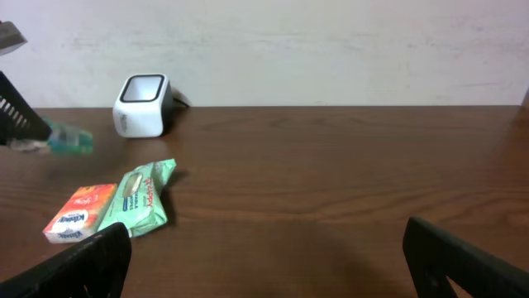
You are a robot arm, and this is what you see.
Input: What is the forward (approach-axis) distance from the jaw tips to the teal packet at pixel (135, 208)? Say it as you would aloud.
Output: Seven inches.
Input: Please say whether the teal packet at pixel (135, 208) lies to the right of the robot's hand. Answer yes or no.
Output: No.
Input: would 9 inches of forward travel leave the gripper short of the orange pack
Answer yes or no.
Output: No.
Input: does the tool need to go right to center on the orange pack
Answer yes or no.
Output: No.
